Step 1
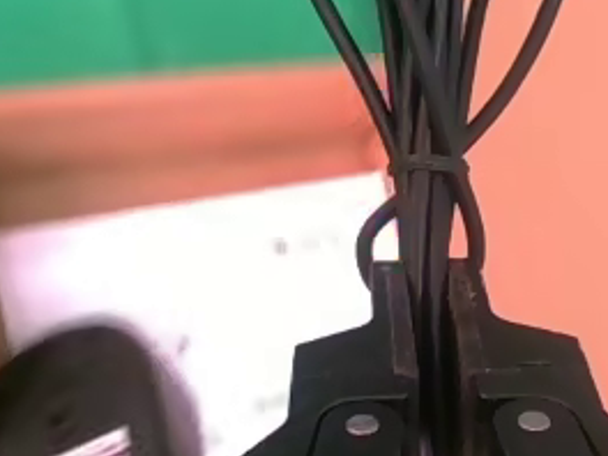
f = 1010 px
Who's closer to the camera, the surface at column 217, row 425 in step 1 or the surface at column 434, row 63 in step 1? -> Pretty sure it's the surface at column 434, row 63 in step 1.
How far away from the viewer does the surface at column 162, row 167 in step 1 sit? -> Close to 36.1 centimeters.
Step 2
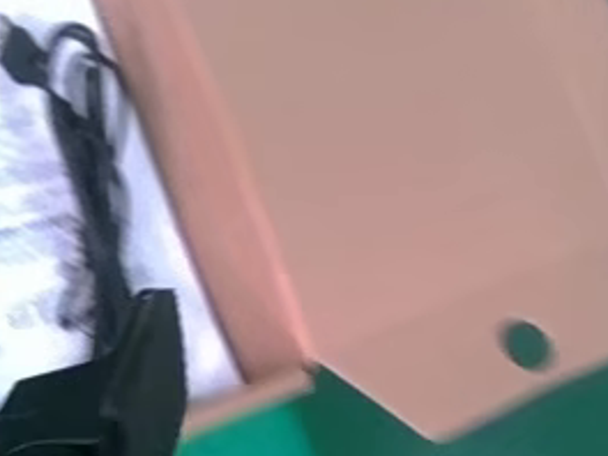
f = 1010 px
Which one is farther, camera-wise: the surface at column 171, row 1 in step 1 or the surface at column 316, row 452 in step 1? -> The surface at column 171, row 1 in step 1 is further away.
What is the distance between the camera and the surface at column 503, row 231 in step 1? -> 39.2 centimeters from the camera.
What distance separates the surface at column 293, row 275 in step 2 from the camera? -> Somewhere near 37.1 centimeters.
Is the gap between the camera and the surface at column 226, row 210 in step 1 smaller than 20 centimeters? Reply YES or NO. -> NO
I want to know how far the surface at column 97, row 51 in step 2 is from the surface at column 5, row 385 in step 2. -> 13.6 centimeters or so.
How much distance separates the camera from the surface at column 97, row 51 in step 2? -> The depth is 40.0 centimeters.
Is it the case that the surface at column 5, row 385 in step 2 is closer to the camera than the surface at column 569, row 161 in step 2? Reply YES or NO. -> YES
